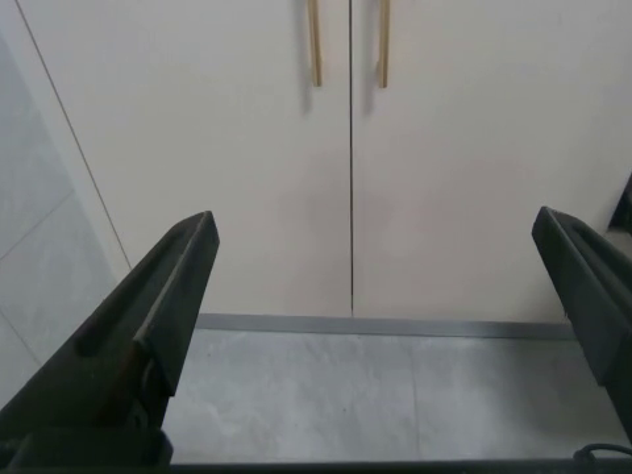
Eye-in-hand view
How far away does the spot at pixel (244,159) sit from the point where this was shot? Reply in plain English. The depth of the spot at pixel (244,159) is 647 millimetres.
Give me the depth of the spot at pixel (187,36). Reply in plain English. The distance from the camera to the spot at pixel (187,36) is 543 millimetres.
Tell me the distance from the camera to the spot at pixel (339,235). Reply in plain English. The spot at pixel (339,235) has a depth from the camera of 723 millimetres.
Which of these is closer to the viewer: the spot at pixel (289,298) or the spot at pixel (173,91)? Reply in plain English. Comparing the spot at pixel (289,298) and the spot at pixel (173,91), the smaller distance from the camera belongs to the spot at pixel (173,91).
